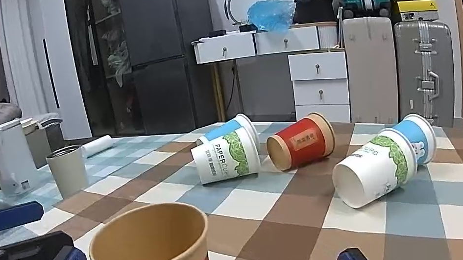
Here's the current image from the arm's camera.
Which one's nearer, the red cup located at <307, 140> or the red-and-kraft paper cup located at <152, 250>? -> red-and-kraft paper cup
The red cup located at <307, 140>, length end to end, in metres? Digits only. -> 0.102
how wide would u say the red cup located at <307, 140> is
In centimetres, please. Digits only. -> 6.0
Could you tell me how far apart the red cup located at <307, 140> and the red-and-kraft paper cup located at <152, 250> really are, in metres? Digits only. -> 0.287
